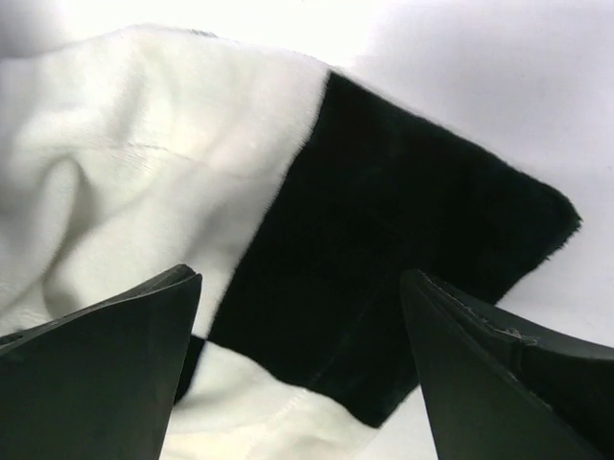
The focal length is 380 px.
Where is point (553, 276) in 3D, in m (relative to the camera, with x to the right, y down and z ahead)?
(0.104, 0.021, 0.156)

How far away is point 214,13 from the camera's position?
0.143 meters

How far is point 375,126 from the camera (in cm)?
14.6

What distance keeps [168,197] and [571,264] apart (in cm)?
17.1

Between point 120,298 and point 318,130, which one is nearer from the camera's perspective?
point 120,298

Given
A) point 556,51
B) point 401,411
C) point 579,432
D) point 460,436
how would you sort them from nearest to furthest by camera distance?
point 579,432
point 460,436
point 556,51
point 401,411

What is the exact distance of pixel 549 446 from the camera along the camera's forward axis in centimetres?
6.5

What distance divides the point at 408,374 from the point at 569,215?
9.9 centimetres

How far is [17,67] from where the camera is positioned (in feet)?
0.497

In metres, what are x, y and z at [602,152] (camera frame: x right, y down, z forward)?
(0.111, -0.028, 0.139)

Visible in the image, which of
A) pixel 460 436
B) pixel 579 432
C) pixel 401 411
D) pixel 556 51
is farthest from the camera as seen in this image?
pixel 401 411

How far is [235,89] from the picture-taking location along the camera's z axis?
0.149 m

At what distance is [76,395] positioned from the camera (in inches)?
2.76

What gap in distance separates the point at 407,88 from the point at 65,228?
0.151 metres

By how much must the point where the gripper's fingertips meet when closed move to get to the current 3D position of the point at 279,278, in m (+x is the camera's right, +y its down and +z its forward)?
(-0.009, 0.005, 0.023)

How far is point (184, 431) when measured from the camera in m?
0.214

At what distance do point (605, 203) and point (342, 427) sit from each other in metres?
0.159

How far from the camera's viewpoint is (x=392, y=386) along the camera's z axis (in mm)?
183

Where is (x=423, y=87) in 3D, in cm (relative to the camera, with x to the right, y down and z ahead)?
(4.5, -5.2, 14.0)

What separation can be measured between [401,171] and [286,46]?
65mm

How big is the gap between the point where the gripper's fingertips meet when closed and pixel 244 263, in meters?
0.034

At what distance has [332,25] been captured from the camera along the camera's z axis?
0.454ft

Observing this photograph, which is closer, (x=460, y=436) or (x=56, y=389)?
(x=56, y=389)

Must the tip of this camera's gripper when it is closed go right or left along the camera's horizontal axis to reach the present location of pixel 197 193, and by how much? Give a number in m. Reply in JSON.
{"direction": "left", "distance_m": 0.043}

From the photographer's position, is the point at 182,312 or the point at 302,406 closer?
the point at 182,312

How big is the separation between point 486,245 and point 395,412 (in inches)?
3.95

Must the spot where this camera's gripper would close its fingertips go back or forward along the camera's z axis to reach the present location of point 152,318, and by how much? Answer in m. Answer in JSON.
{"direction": "back", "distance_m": 0.045}
